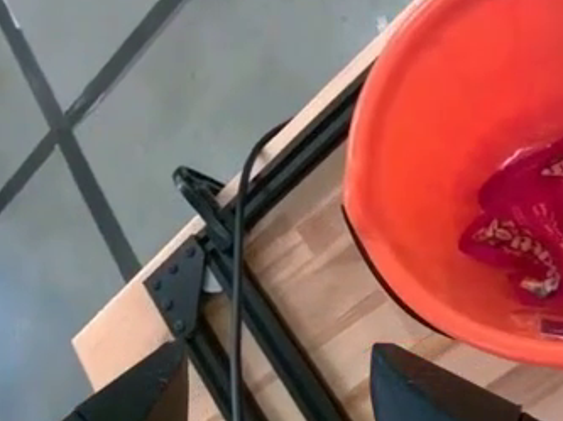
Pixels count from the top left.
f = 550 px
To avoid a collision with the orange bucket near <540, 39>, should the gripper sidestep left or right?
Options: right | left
left
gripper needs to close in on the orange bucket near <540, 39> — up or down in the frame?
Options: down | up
up
